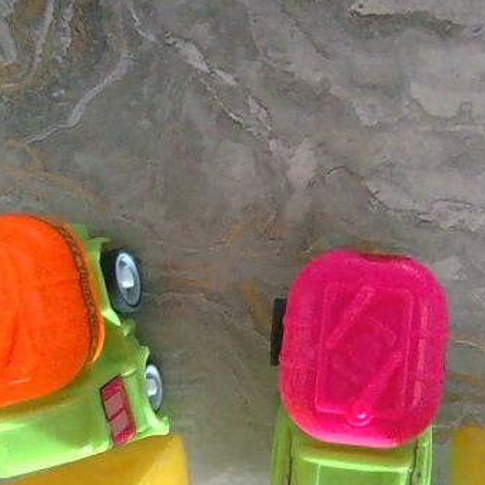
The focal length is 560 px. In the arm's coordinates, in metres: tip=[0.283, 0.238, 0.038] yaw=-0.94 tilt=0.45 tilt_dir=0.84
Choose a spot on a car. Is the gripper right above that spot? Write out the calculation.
Car: at (361, 321)
Spot straight below the gripper: (320, 458)
Offset right in the image ≈ 0.007 m
Offset up in the image ≈ 0.025 m
Image right, in the arm's axes = (cos(yaw), sin(yaw)) = (cos(-0.94), sin(-0.94)) = (0.590, -0.808)
Image up, in the arm's axes = (-sin(yaw), cos(yaw)) = (0.808, 0.590)
Move = offset right · image right + offset up · image up = 0.007 · (0.590, -0.808) + 0.025 · (0.808, 0.590) = (0.024, 0.009) m
Target = tip + move = (0.283, 0.238) + (0.024, 0.009) = (0.307, 0.247) m
Length of the move = √(0.024² + 0.009²) = 0.026 m
Lined up (within 0.02 m)? 0.026 ≥ 0.02, so no
